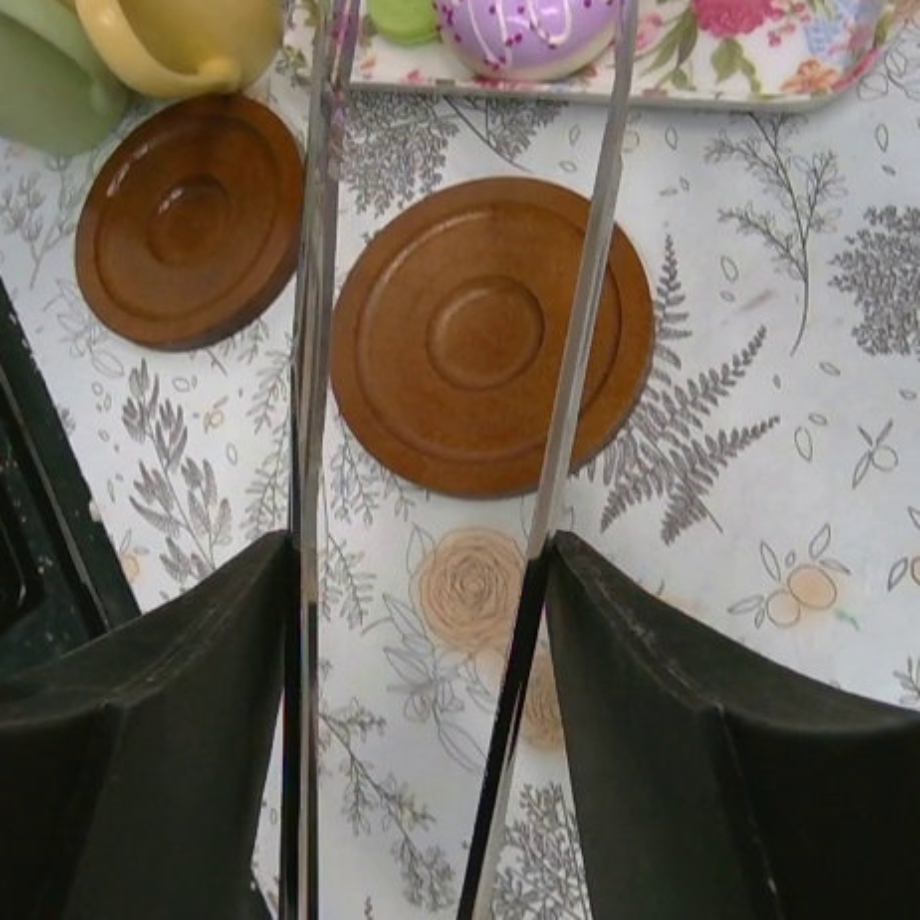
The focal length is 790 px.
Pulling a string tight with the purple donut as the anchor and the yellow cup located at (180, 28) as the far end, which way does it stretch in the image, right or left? left
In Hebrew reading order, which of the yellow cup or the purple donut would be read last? the yellow cup
